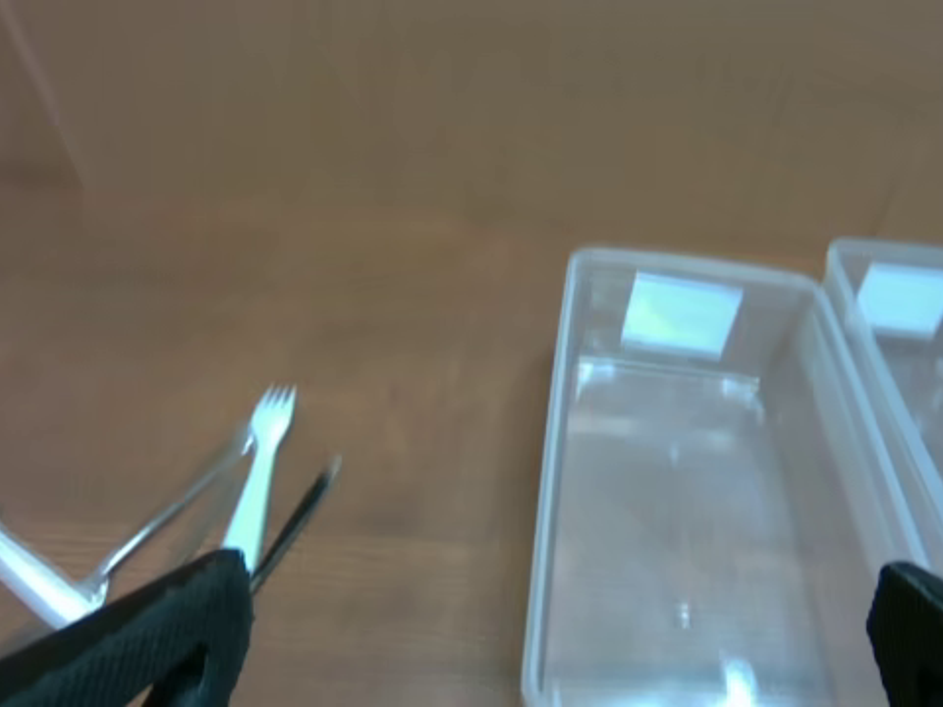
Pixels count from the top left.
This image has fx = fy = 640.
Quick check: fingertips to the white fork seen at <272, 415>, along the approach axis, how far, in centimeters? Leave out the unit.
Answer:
30.3
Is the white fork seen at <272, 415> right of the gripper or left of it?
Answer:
left
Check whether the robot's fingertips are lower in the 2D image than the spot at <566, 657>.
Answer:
no
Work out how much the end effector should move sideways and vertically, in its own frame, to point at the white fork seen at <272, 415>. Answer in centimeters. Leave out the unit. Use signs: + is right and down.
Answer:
[-20.1, 15.7]
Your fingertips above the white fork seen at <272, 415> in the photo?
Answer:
no
